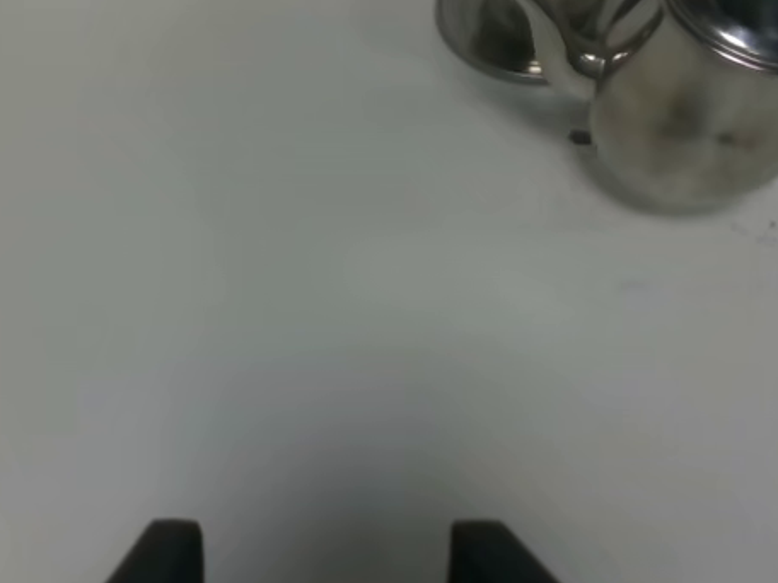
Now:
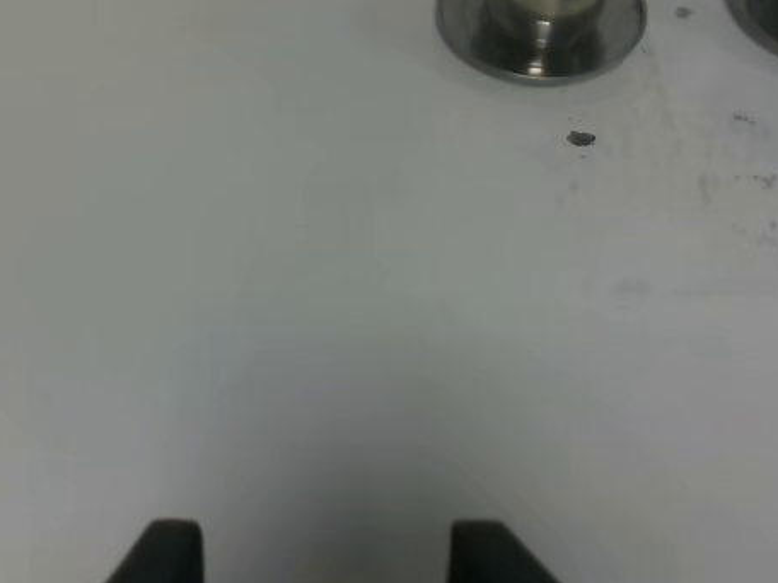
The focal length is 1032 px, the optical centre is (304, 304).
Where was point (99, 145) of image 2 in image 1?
[98, 146]
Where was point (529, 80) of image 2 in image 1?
[530, 80]
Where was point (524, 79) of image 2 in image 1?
[524, 78]
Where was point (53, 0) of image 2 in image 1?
[51, 0]
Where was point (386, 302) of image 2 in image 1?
[386, 303]
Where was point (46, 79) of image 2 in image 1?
[45, 79]
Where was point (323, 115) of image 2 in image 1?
[322, 115]
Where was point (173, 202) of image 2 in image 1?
[172, 203]
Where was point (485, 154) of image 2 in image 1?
[484, 154]
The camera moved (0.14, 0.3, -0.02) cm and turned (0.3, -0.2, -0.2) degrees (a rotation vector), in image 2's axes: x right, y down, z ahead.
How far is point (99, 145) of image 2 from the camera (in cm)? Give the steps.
Same point in image 1: (98, 146)
Lens distortion: small
With the camera's turn undone = (98, 146) rotated by (-0.3, 0.2, 0.2) degrees = (102, 151)
Parallax in y = 151 - 145 = 6 px, too small to triangulate
Depth by eye ~ 48.3 cm
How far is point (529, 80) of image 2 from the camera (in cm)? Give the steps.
Same point in image 1: (530, 80)
Lens distortion: small
With the camera's turn undone = (530, 80) rotated by (-0.3, 0.2, 0.2) degrees = (534, 86)
Parallax in y = 86 - 80 = 6 px, too small to triangulate
Depth by eye ~ 49.6 cm
